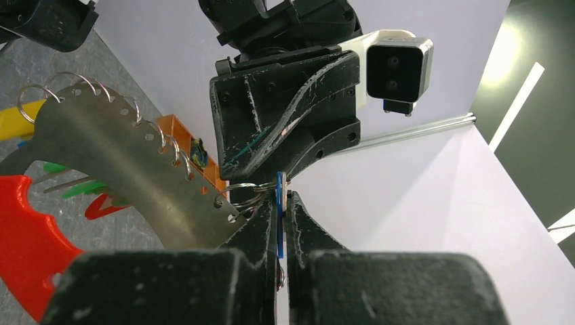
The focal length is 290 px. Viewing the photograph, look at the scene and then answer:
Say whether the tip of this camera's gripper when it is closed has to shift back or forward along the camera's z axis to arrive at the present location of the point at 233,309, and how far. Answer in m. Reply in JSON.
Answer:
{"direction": "back", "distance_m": 0.117}

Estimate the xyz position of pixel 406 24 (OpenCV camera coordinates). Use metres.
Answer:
(0.302, -0.351, 0.731)

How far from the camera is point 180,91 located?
0.809 m

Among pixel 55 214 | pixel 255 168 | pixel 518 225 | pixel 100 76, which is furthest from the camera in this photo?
pixel 518 225

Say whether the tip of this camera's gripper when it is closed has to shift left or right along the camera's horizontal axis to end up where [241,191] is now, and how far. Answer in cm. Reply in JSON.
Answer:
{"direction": "left", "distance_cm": 2.3}

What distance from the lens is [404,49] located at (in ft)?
0.662

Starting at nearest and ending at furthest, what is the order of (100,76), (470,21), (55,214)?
1. (55,214)
2. (100,76)
3. (470,21)

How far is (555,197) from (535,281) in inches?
82.96

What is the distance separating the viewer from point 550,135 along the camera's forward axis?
2.185m

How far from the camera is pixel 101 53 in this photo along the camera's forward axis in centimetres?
59.0

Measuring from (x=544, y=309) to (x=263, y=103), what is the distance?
34.56 inches

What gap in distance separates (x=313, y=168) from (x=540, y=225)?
2.184 ft

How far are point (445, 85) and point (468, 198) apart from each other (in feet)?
1.157

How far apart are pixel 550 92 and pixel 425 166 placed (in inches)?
75.80

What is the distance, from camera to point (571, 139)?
2038 mm

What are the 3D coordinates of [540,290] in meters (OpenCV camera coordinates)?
(0.614, 0.308, 0.703)

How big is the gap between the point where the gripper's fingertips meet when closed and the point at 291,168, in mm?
36

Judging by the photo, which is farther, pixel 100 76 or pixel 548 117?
pixel 548 117

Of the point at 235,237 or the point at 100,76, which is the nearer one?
the point at 235,237

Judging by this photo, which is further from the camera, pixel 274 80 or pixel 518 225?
pixel 518 225

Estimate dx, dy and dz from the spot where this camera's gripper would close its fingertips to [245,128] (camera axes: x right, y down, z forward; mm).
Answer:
(-22, -37, 21)

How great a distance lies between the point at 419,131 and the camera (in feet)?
3.379

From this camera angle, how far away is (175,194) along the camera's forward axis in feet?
0.497

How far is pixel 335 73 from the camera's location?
190mm

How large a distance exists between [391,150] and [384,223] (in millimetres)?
277

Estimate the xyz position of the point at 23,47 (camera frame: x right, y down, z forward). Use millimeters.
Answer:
(-383, -169, 424)

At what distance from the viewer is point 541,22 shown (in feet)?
6.754
